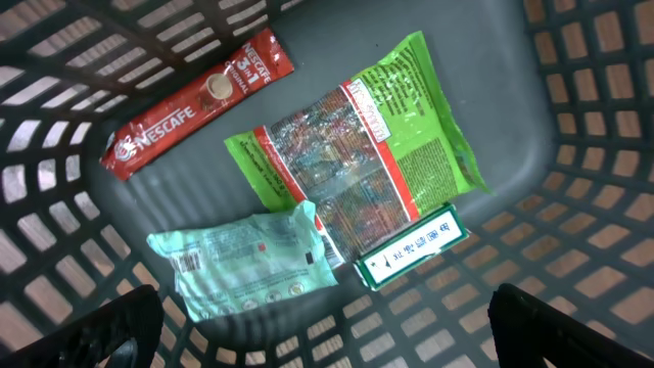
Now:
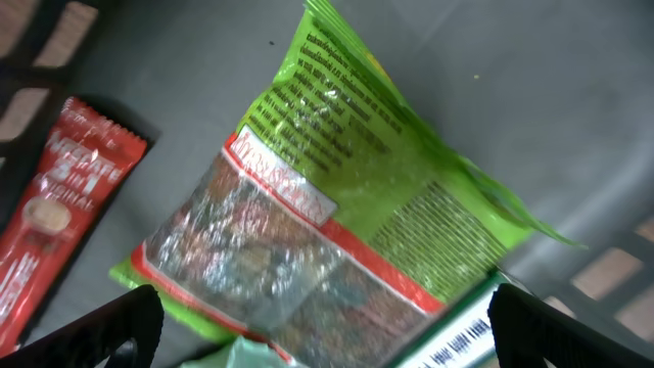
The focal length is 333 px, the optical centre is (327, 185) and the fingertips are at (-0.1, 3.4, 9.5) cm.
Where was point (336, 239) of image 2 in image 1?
[382, 154]
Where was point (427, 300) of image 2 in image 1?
[413, 208]
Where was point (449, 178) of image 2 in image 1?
[443, 141]
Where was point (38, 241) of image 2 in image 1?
[200, 102]
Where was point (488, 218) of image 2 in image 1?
[455, 169]
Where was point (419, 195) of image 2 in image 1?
[429, 144]
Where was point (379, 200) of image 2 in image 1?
[410, 140]
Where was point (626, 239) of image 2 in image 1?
[510, 208]
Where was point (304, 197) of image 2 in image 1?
[376, 124]
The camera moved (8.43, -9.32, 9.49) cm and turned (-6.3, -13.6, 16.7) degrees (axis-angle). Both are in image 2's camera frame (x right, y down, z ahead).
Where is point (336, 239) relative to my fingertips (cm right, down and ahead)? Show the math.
Match in image 1: (382, 154)
Lens distortion: small
Corrected for the turn = (382, 154) rotated by (6.3, 13.6, -16.7) degrees = (451, 85)
Disparity in y = 85 − 239 = -154 px
Pixels from centre = 85 − 185 = -100 px
Depth = (focal length × move down − pixels from centre × move ahead) ÷ disparity = (333 × (-9.32) − (-100) × 9.49) ÷ (-154) = (-3103.56 − (-949)) ÷ (-154) = -2154.56 ÷ (-154) = 14.0 cm
Right of the camera = (x − centre x) × depth ÷ focal length = (336 − 327) × 14.0 ÷ 333 = 0.4 cm
Down from the camera = (y − centre y) × depth ÷ focal length = (239 − 185) × 14.0 ÷ 333 = 2.3 cm
From the fingertips = (right, down, depth) − fingertips = (0.4, 2.3, 14.0) − (-0.1, 3.4, 9.5) = (0.5, -1.1, 4.5) cm
Is that point where the fingertips would close? no
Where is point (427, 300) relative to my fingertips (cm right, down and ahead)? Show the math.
Match in image 1: (413, 208)
Lens distortion: small
Corrected for the turn = (413, 208) rotated by (6.3, 13.6, -16.7) degrees = (502, 132)
Disparity in y = 132 − 300 = -168 px
Pixels from centre = 132 − 185 = -53 px
Depth = (focal length × move down − pixels from centre × move ahead) ÷ disparity = (333 × (-9.32) − (-53) × 9.49) ÷ (-168) = (-3103.56 − (-502.97)) ÷ (-168) = -2600.59 ÷ (-168) = 15.5 cm
Right of the camera = (x − centre x) × depth ÷ focal length = (427 − 327) × 15.5 ÷ 333 = 4.7 cm
Down from the camera = (y − centre y) × depth ÷ focal length = (300 − 185) × 15.5 ÷ 333 = 5.4 cm
From the fingertips = (right, down, depth) − fingertips = (4.7, 5.4, 15.5) − (-0.1, 3.4, 9.5) = (4.8, 2.0, 6.0) cm
Is that point where the fingertips would close? no
